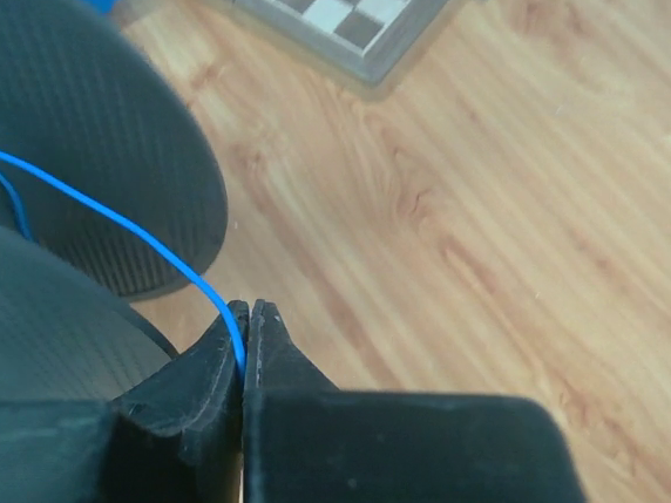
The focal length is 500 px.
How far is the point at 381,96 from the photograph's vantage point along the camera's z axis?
1.374 feet

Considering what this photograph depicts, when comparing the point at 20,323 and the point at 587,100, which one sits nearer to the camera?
the point at 20,323

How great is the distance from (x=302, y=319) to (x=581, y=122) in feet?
0.877

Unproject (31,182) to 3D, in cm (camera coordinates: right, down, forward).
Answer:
(-9.8, -2.2, 15.0)

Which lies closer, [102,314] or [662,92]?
[102,314]

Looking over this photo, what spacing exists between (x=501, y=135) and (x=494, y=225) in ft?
0.250

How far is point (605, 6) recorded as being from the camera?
455mm

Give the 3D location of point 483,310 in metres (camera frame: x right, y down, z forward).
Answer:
(0.102, 0.041, 0.370)

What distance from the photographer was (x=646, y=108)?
0.426m

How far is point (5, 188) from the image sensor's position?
0.148m

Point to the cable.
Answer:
[79,199]

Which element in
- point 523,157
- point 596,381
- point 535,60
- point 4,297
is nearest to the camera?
point 4,297

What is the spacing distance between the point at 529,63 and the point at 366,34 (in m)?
0.137

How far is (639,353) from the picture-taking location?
1.203ft

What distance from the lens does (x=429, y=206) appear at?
39.2 centimetres

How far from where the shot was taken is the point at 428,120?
0.415 meters

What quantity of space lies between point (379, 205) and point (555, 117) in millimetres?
158

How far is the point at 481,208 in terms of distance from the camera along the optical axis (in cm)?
39.4
